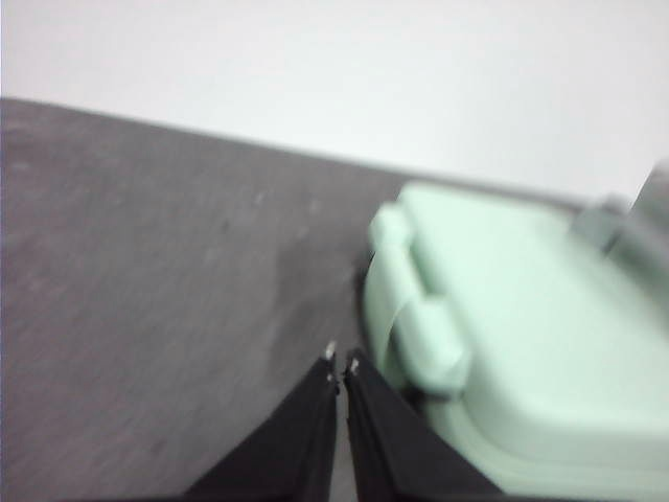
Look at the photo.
Which way is the flat mint-green griddle cover @ 524,336 from the gripper, left or right?
(1) left
(2) right
2
Depth of the flat mint-green griddle cover @ 524,336 from the viewer?
(1) 11.7 cm
(2) 25.0 cm
2
